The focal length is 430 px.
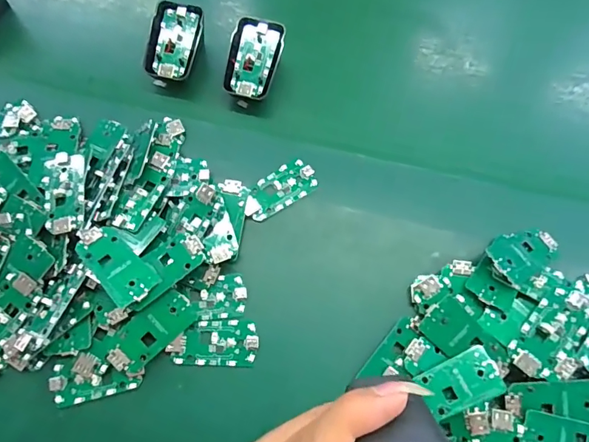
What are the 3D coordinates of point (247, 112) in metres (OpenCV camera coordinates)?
(-0.042, -0.098, 0.390)

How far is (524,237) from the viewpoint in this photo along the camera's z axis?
33.0 cm

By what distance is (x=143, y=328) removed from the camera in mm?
302

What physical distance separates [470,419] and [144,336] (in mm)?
224

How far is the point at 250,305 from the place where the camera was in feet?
1.04

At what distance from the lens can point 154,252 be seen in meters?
0.32

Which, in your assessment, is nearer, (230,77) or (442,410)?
(442,410)

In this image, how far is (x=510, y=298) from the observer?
0.31 meters

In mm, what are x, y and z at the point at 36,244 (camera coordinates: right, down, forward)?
(-185, 17, 309)

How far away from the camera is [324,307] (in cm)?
31.6

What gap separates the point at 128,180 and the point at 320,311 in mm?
174

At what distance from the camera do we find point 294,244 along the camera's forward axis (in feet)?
1.10

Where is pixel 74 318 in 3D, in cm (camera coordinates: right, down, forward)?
(-15.4, 6.8, 30.1)

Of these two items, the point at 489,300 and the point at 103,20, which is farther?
the point at 103,20

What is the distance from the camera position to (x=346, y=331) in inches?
12.14

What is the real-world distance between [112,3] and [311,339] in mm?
388

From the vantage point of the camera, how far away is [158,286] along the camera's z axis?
30.1 cm

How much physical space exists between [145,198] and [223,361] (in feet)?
0.43

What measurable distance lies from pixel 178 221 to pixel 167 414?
0.14 m

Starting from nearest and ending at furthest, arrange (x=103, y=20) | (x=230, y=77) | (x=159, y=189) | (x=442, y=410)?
(x=442, y=410) → (x=159, y=189) → (x=230, y=77) → (x=103, y=20)

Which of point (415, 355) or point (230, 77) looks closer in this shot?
point (415, 355)

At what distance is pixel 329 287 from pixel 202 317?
0.312 feet

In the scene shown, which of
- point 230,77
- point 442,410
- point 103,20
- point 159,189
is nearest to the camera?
point 442,410
